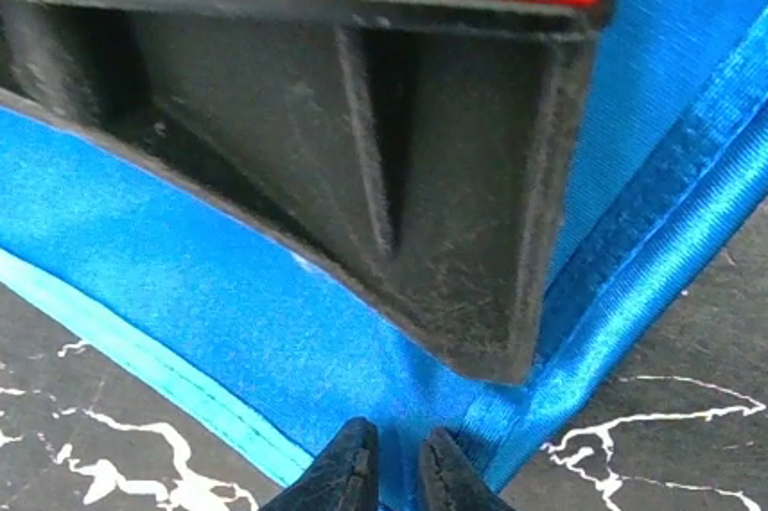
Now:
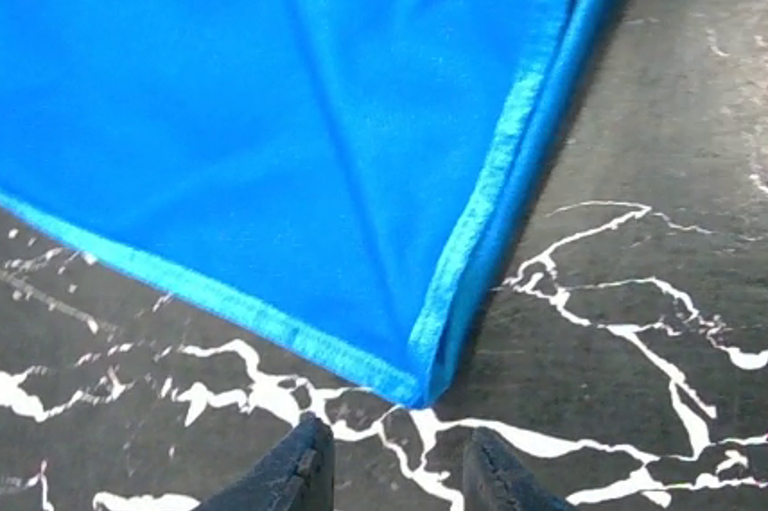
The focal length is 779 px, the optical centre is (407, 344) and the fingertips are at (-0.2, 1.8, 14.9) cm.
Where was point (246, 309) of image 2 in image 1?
[192, 388]
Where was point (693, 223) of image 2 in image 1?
out of view
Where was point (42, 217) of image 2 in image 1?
out of view
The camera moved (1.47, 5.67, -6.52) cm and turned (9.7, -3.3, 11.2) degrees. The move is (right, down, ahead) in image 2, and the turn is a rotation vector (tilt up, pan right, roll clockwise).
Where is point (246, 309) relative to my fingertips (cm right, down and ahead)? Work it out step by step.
Same point in image 1: (192, 388)
Lens distortion: small
With the camera's turn undone = (192, 388) rotated by (-9.7, 3.3, -11.2) degrees = (260, 558)
Shift in y = 558 − 309 = 249 px
Pixels from centre = 558 − 344 = 214 px
Depth = (focal length × move down − pixels from centre × move ahead) ÷ shift = (779 × 5.67 − 214 × (-6.52)) ÷ 249 = (4416.93 − (-1395.28)) ÷ 249 = 5812.21 ÷ 249 = 23.3 cm
Right of the camera = (x − centre x) × depth ÷ focal length = (246 − 407) × 23.3 ÷ 779 = -4.8 cm
Down from the camera = (y − centre y) × depth ÷ focal length = (309 − 344) × 23.3 ÷ 779 = -1.0 cm
From the fingertips = (right, down, depth) − fingertips = (-4.8, -1.0, 23.3) − (-0.2, 1.8, 14.9) = (-4.6, -2.8, 8.4) cm
Is that point where the fingertips would close? no
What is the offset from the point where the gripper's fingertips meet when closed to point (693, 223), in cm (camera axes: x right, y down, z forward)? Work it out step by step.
Same point in image 1: out of view, so can't triangulate
Estimated depth ≈ 19.9 cm
Right of the camera = (x − centre x) × depth ÷ focal length = (693 − 407) × 19.9 ÷ 779 = 7.3 cm
Down from the camera = (y − centre y) × depth ÷ focal length = (223 − 344) × 19.9 ÷ 779 = -3.1 cm
From the fingertips = (right, down, depth) − fingertips = (7.3, -3.1, 19.9) − (-0.2, 1.8, 14.9) = (7.5, -4.9, 5.0) cm
Is that point where the fingertips would close? no
